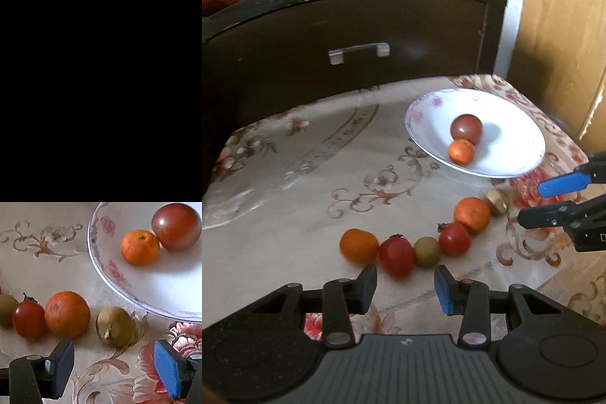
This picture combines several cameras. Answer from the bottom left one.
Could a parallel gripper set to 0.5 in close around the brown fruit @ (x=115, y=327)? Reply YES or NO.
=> NO
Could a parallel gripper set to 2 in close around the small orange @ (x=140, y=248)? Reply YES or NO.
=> YES
